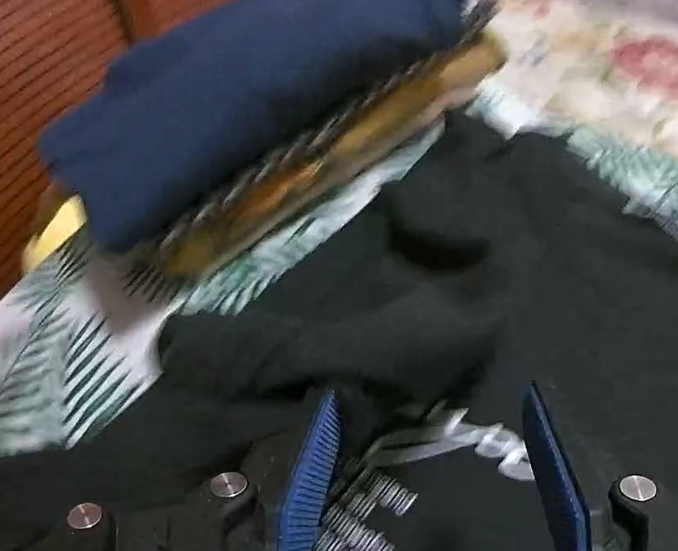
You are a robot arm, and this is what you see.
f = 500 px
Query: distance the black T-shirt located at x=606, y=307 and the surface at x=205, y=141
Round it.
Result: Around 22 centimetres
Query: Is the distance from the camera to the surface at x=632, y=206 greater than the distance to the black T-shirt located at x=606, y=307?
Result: Yes
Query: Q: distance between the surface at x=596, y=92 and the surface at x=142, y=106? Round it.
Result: Around 87 centimetres
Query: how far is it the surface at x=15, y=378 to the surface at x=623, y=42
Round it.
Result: Around 128 centimetres
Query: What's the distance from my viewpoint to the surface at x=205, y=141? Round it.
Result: Around 25 centimetres
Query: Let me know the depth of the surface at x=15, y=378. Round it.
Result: Around 28 centimetres
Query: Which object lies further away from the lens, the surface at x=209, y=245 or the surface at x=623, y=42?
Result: The surface at x=623, y=42
